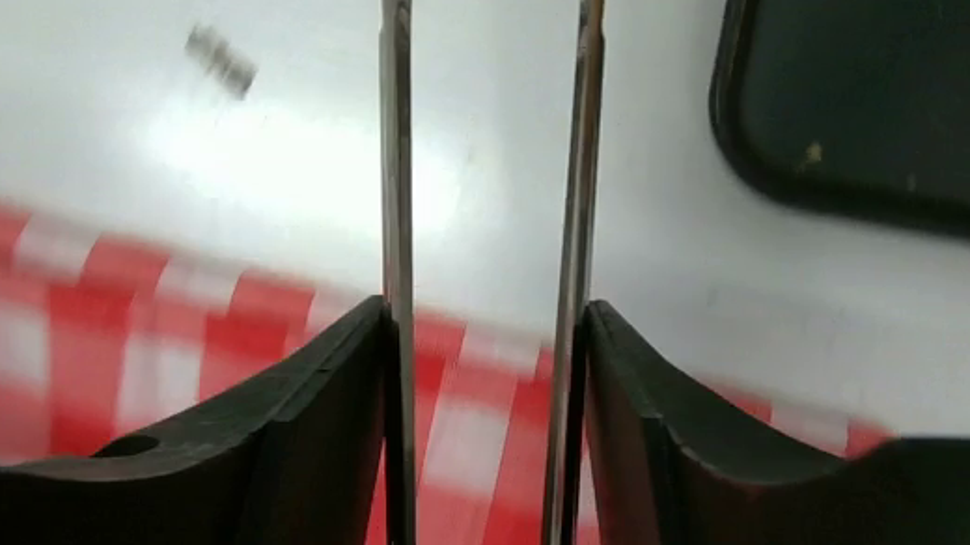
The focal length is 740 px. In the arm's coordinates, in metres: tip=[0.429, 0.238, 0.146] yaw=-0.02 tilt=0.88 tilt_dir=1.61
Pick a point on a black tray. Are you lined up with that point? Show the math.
Black tray: at (905, 68)
Spot straight below the gripper: (524, 276)
Offset right in the picture ≈ 0.137 m
Offset up in the picture ≈ 0.076 m
Picture right, in the arm's axes = (cos(yaw), sin(yaw)) = (cos(-0.02), sin(-0.02)) = (1.000, -0.020)
Picture up, in the arm's axes = (-sin(yaw), cos(yaw)) = (0.020, 1.000)
Move = offset right × picture right + offset up × picture up = 0.137 × (1.000, -0.020) + 0.076 × (0.020, 1.000) = (0.139, 0.073) m
Target = tip + move = (0.429, 0.238) + (0.139, 0.073) = (0.568, 0.311) m
Distance to move = √(0.139² + 0.073²) = 0.157 m
Lined up (within 0.02 m)? 0.157 ≥ 0.02, so no
